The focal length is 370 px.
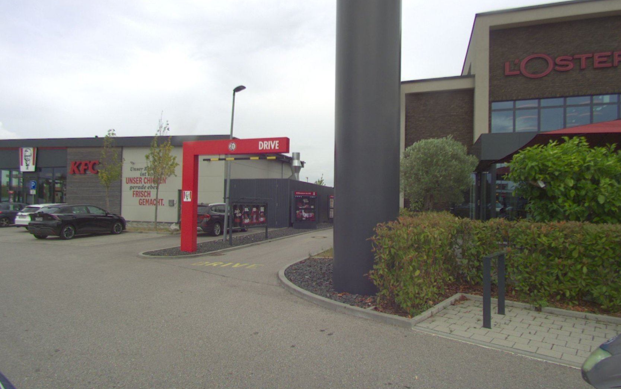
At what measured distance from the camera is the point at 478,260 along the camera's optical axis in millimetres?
6014

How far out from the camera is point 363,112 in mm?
6421

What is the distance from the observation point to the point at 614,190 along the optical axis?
5637 millimetres

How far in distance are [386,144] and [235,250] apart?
24.2ft

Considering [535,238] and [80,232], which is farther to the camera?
[80,232]

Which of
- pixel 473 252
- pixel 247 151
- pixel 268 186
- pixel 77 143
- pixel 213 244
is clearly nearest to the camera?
pixel 473 252

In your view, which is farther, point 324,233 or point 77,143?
point 77,143

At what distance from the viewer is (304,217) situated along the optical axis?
22696 mm

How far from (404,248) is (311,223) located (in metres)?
18.2

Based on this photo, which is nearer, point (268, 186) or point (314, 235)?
point (314, 235)

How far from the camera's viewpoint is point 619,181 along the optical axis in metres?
5.59

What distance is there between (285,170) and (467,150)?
25.4 m

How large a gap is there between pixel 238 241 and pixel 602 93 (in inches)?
626

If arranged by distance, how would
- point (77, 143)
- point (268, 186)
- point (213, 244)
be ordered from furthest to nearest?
1. point (77, 143)
2. point (268, 186)
3. point (213, 244)

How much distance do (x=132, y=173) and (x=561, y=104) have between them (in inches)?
1008

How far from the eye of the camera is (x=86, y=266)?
875cm

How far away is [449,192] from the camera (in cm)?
1074

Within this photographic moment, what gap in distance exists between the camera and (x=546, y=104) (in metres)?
16.4

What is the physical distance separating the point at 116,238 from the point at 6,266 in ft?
25.3

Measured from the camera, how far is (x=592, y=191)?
222 inches

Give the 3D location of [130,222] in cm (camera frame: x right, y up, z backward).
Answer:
(-1053, -159, -2116)

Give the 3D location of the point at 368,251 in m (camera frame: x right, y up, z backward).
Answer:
(0.98, -0.94, -6.35)

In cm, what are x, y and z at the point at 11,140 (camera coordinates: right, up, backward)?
(-2488, 436, -2975)
